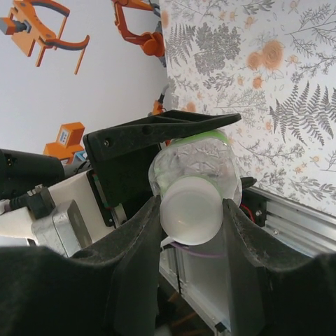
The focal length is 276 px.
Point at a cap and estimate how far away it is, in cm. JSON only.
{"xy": [191, 210], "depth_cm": 14.3}
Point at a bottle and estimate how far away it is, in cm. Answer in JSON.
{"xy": [196, 159], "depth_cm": 18.5}
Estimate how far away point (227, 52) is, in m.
0.547
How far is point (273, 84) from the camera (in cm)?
47.5
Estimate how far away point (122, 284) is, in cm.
6.5
